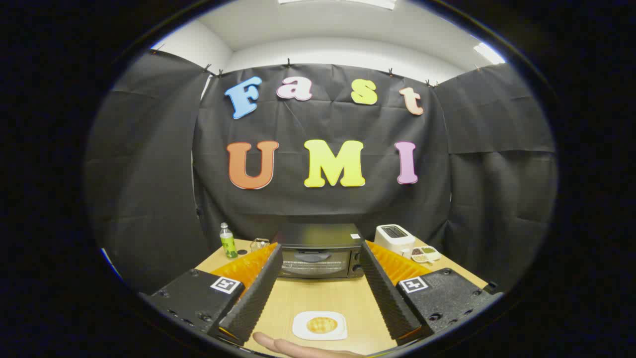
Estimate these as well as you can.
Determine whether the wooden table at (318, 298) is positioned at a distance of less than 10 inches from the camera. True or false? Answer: False
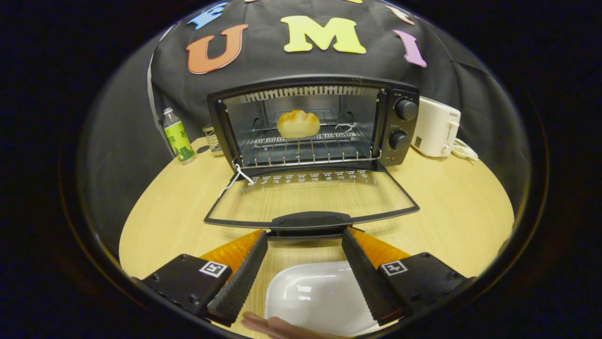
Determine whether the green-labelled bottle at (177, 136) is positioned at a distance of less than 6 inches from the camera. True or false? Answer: False
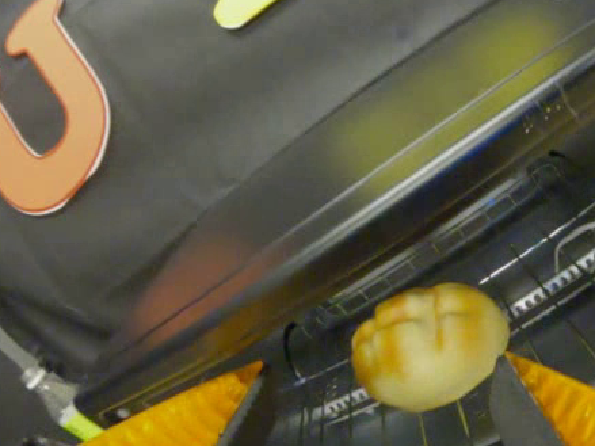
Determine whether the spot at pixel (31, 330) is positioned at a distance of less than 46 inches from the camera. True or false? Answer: True
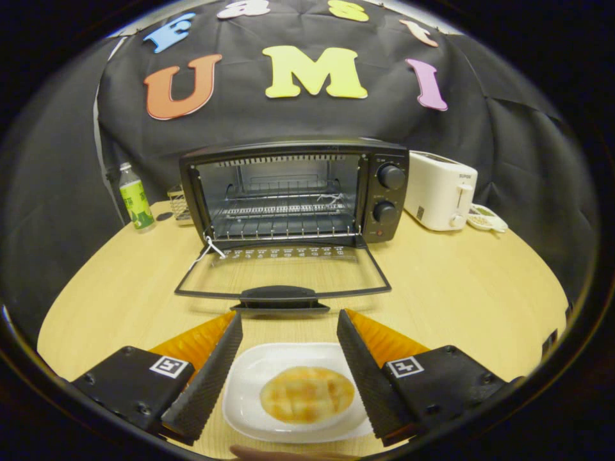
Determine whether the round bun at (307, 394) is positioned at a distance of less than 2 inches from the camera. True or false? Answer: False
